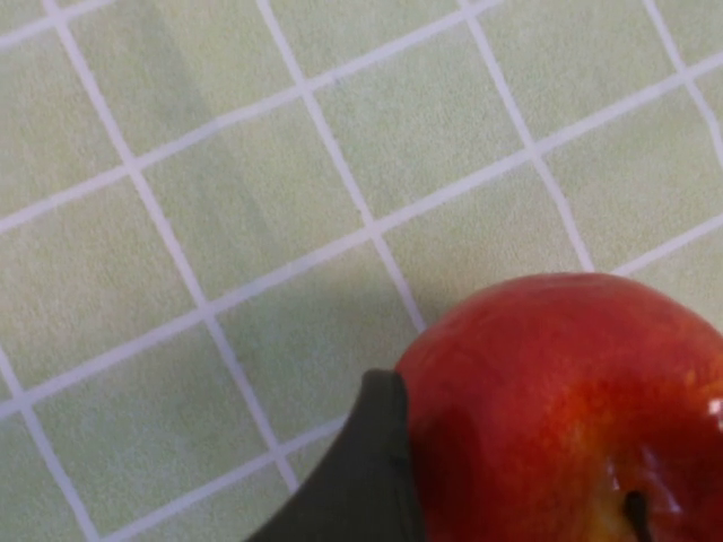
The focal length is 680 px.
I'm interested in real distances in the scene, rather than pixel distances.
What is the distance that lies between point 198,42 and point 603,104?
0.357ft

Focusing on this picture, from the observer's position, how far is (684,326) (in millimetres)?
111

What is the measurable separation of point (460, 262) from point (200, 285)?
0.068m

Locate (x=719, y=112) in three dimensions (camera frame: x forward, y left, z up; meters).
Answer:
(0.192, -0.100, 0.048)

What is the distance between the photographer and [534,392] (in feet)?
0.343

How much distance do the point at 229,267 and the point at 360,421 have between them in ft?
0.299

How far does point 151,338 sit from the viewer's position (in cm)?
17.2

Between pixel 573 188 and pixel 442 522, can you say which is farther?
pixel 573 188

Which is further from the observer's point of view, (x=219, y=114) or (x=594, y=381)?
(x=219, y=114)

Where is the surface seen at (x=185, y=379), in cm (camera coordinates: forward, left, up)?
(17.3, 4.3, -2.4)

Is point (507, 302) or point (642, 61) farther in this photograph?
point (642, 61)

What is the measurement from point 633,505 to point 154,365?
115 mm

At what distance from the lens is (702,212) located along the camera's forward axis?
7.45 inches

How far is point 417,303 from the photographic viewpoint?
180mm

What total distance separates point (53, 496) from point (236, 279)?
6.8 centimetres

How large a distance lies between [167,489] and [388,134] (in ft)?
0.349

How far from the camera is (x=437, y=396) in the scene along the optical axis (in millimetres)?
112

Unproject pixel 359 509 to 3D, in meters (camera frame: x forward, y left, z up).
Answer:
(0.072, 0.000, -0.023)

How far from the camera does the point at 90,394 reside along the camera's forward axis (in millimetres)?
170

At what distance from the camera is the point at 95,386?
0.559 feet

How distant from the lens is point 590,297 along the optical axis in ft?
0.377
